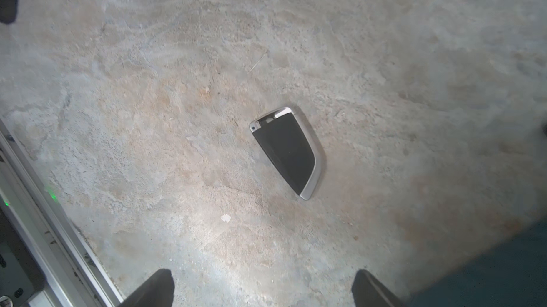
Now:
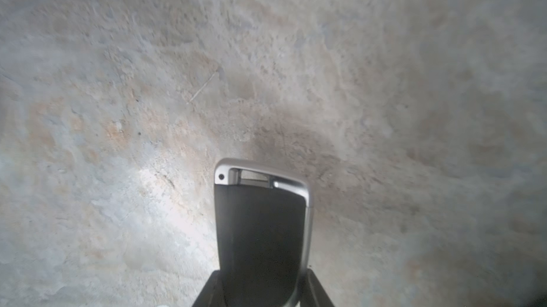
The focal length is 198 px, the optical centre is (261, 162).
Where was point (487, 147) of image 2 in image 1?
[462, 87]
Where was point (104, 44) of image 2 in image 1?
[202, 44]
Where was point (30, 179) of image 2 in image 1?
[153, 124]
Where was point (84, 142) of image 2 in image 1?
[186, 100]
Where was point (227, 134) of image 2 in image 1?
[272, 90]
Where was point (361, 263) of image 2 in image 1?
[375, 181]
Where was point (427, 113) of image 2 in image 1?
[410, 67]
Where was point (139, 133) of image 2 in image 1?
[218, 93]
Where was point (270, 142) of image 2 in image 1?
[300, 93]
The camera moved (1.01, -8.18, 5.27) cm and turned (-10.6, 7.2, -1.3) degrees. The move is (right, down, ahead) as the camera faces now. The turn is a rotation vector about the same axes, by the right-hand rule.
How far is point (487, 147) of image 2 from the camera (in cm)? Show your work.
Same point in image 1: (462, 87)
Lens distortion: small
Without the rotation = (462, 87) rotated by (10.6, -7.2, 1.3) degrees = (433, 58)
Disparity in y = 58 - 147 = -89 px
Pixels from centre = 58 - 162 = -104 px
Depth = (focal length · move down - pixels from centre · move ahead) / disparity = (198 · (-8.18) - (-104) · 5.27) / (-89) = (-1619.64 - (-548.08)) / (-89) = -1071.56 / (-89) = 12.0 cm
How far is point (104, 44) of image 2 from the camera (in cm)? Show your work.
Same point in image 1: (202, 44)
Lens distortion: small, but non-square pixels can throw off triangulation
Depth by eye ≈ 11.1 cm
